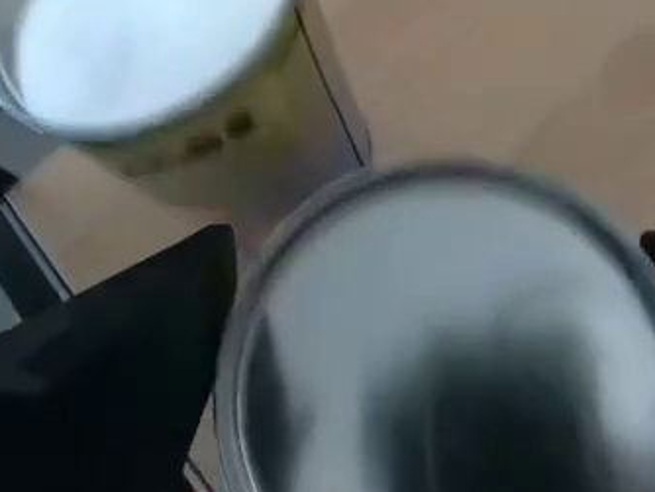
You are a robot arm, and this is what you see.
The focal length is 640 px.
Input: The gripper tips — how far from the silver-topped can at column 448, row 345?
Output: About 3.0 centimeters.
